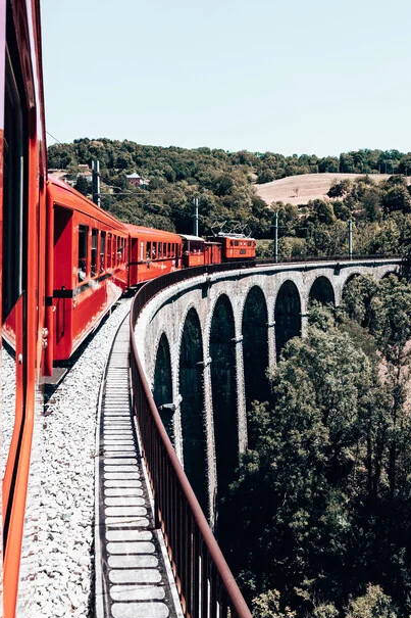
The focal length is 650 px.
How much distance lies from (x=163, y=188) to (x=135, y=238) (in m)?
57.5

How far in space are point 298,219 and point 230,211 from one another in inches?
324

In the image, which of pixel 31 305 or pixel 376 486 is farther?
pixel 376 486

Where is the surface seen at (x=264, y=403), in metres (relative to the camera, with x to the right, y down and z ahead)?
(3.03, 4.75, 33.60)

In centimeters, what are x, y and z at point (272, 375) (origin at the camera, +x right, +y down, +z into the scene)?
(361, 346, 3497)

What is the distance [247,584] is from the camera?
2778 cm

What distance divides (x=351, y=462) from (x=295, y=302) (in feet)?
39.0

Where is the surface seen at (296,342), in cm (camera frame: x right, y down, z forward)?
(493, 176, 3526)

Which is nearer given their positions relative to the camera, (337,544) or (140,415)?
(140,415)

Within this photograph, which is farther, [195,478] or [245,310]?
[245,310]

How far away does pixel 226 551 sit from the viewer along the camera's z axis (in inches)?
1191

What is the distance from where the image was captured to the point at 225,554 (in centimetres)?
2926

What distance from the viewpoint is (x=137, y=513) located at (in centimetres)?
588

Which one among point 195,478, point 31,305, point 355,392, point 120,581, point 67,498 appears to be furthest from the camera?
point 355,392

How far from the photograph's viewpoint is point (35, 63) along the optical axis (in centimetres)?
365

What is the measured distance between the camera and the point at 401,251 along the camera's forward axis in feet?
187

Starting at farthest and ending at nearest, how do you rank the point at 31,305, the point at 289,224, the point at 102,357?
the point at 289,224 → the point at 102,357 → the point at 31,305

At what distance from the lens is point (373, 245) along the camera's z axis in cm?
6239

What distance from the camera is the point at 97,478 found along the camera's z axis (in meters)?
6.64

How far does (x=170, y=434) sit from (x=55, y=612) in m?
14.8

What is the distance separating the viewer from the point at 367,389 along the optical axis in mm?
32291

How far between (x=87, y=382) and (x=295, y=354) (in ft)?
83.9

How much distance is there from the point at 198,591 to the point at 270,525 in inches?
1062
